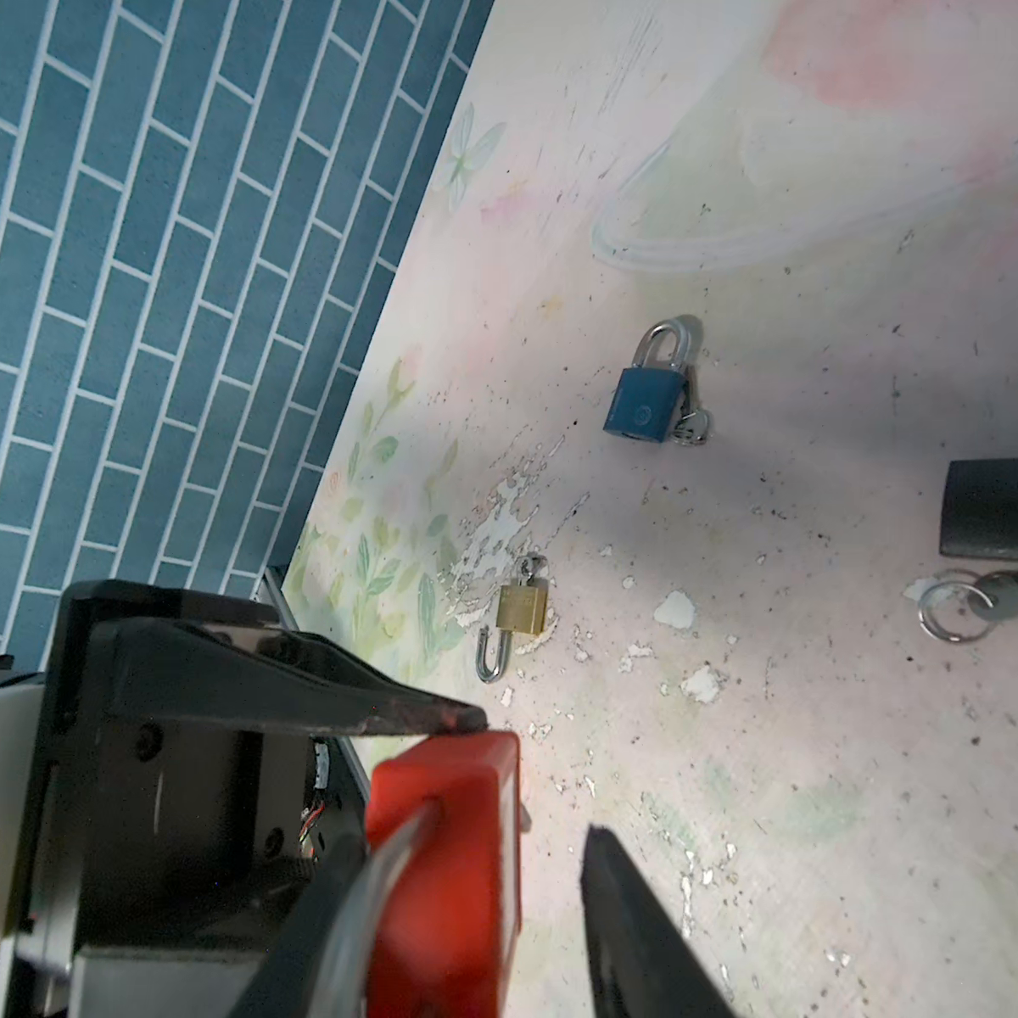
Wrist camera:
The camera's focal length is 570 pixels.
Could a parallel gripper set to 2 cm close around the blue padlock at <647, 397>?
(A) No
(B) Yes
A
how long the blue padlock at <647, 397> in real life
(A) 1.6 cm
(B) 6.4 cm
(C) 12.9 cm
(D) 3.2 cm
B
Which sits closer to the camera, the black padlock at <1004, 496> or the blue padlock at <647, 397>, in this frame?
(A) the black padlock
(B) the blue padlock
A
